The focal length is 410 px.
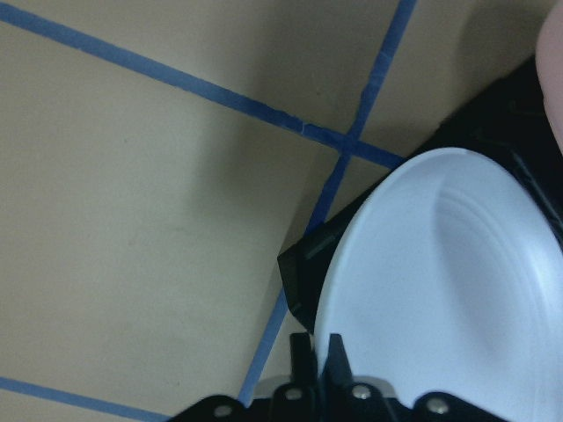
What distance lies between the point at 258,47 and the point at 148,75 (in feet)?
0.22

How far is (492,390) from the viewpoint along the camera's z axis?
23.9cm

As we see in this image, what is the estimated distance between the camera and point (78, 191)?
25.4cm

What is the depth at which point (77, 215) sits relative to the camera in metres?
0.26

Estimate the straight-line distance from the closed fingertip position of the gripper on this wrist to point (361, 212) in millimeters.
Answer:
65

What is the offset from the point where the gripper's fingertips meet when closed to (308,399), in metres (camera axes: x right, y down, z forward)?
(-0.006, -0.007, -0.050)

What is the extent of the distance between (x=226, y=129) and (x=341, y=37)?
8.9 cm

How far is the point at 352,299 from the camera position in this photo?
8.00 inches

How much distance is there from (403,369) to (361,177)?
0.12 metres

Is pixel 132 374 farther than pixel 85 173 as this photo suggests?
Yes

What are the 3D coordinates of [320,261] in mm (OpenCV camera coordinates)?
(24, 31, 262)

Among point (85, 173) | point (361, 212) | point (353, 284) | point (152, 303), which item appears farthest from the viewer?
point (152, 303)

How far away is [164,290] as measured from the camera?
0.907 feet

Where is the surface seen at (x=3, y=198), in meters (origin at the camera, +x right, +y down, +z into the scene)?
(-0.172, -0.009, 0.250)

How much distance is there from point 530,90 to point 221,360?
27.2cm

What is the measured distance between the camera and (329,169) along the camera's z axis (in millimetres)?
266

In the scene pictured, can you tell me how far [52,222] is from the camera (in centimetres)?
25.7

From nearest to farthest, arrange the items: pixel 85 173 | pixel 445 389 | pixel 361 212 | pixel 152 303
pixel 361 212, pixel 445 389, pixel 85 173, pixel 152 303

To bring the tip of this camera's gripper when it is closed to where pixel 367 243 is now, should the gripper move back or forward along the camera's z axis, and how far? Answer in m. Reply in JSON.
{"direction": "forward", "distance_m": 0.039}

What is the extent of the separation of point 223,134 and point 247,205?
4.8 centimetres

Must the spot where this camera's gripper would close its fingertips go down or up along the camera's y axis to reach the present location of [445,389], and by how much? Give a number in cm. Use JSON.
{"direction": "down", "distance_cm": 4.2}

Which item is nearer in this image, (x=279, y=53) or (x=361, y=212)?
(x=361, y=212)

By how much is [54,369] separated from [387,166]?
26.9 centimetres

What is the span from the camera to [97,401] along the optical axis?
0.29m

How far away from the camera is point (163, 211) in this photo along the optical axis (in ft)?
0.86

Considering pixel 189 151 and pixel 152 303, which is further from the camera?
pixel 152 303

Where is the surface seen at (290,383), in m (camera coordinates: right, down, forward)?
(0.002, 0.049, 0.118)
